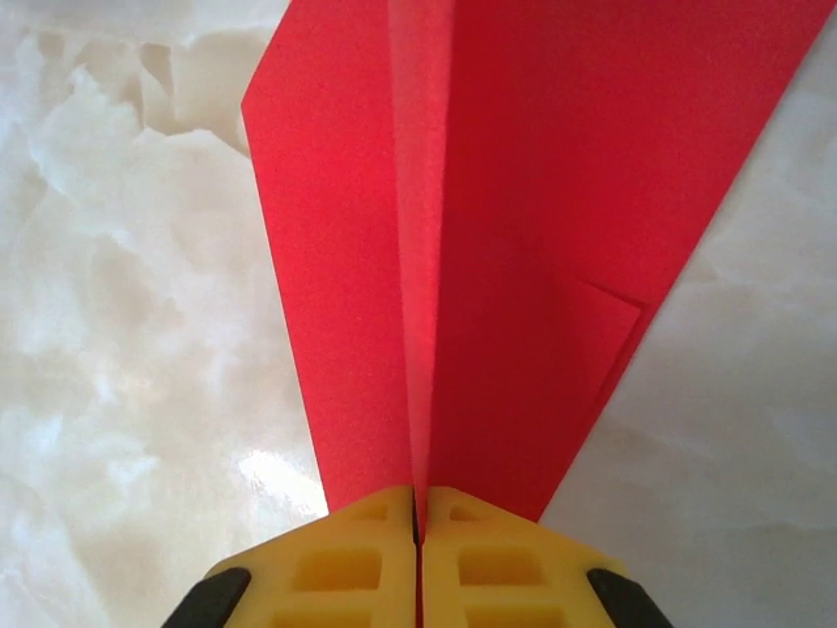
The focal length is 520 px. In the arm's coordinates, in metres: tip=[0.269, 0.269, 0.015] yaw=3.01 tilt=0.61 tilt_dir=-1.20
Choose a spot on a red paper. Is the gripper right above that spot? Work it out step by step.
Red paper: at (506, 170)
Going straight down, the gripper lands at: (431, 505)
Gap right in the picture: about 0.017 m
Gap up in the picture: about 0.063 m
Picture right, in the arm's axes = (cos(yaw), sin(yaw)) = (cos(3.01), sin(3.01)) = (-0.991, 0.131)
Picture up, in the arm's axes = (-sin(yaw), cos(yaw)) = (-0.131, -0.991)
Move = gap right * picture right + gap up * picture up = 0.017 * (-0.991, 0.131) + 0.063 * (-0.131, -0.991) = (-0.025, -0.060) m
Target = tip + move = (0.269, 0.269) + (-0.025, -0.060) = (0.244, 0.209) m
Distance to move = sqrt((-0.025)^2 + (-0.060)^2) = 0.065 m
Lined up (within 0.02 m)? 0.065 >= 0.02, so no
